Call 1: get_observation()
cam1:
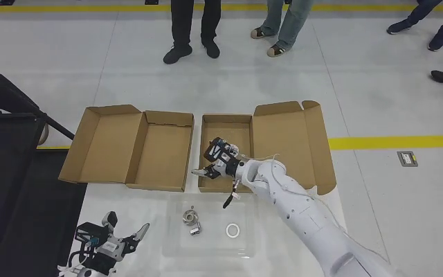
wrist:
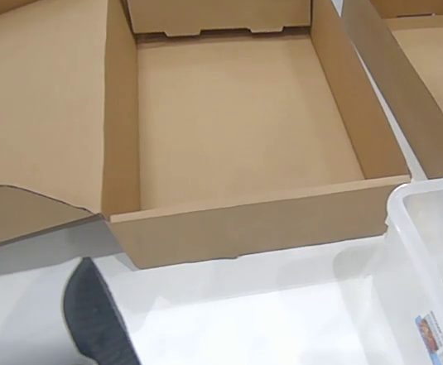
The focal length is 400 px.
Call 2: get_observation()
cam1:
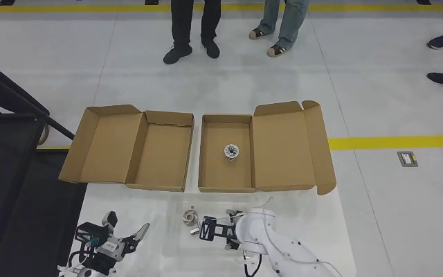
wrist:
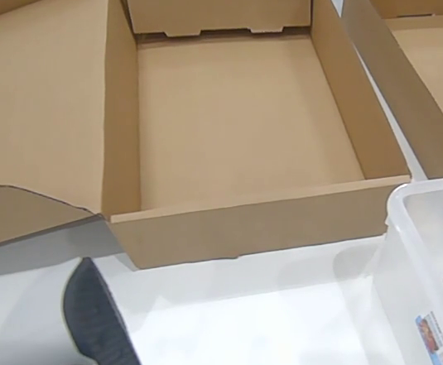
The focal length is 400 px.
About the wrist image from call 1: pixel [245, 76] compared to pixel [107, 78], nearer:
pixel [107, 78]
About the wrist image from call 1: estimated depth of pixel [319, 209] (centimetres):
28.3
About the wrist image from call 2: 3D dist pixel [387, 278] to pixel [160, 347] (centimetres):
17.3
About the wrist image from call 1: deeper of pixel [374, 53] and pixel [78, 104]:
pixel [374, 53]
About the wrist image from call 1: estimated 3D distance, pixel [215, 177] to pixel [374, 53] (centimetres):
22.6
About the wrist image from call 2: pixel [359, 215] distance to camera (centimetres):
29.6
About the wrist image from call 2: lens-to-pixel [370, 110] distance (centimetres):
35.2
